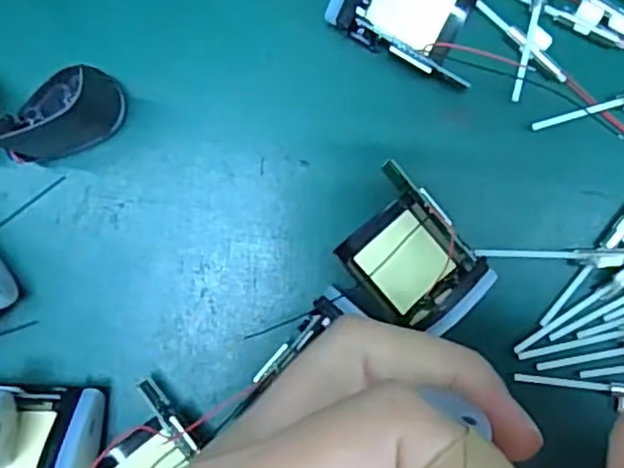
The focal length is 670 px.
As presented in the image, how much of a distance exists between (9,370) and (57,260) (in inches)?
1.45

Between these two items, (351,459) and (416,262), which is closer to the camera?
(351,459)

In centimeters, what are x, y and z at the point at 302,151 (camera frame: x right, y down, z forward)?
(-0.3, -2.8, 22.6)

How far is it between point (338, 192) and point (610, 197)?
9.5 cm

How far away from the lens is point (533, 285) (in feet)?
0.742

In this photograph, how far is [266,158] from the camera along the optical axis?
0.226 meters

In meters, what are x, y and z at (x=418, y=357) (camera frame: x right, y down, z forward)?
(0.024, 0.028, 0.149)

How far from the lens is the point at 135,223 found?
0.742 ft

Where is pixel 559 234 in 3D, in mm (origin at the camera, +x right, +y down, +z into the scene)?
(86, 0, 224)

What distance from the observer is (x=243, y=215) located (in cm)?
22.7

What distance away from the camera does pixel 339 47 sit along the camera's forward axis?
0.737 ft

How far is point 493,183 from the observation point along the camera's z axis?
0.735ft

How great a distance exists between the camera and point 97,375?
8.79 inches

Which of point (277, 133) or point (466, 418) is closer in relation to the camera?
point (466, 418)

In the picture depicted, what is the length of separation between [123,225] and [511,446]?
142mm

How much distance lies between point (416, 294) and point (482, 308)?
24 mm

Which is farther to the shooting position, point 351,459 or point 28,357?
point 28,357

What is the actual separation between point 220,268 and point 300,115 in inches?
2.26

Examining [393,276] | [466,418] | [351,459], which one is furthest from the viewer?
[393,276]

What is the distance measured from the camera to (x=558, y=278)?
0.225m

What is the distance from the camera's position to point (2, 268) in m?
0.219

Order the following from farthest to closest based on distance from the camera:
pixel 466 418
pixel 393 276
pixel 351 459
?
1. pixel 393 276
2. pixel 466 418
3. pixel 351 459

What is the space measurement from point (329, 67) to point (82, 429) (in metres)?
0.136
